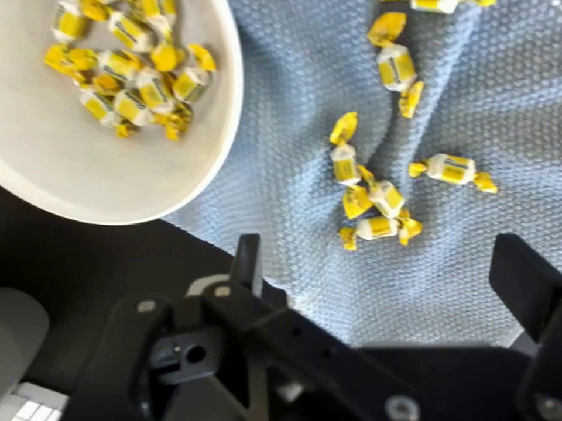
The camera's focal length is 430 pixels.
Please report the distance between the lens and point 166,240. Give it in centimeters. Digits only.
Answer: 33.3
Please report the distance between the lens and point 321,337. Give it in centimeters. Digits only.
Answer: 9.0
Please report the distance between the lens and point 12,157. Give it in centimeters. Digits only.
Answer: 23.8
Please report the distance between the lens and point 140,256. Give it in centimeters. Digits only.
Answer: 34.6
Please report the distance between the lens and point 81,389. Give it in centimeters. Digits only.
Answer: 8.4
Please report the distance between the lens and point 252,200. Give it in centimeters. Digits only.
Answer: 26.3
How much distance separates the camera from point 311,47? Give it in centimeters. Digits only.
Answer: 23.9
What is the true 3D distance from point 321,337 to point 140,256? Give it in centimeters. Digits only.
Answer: 28.3
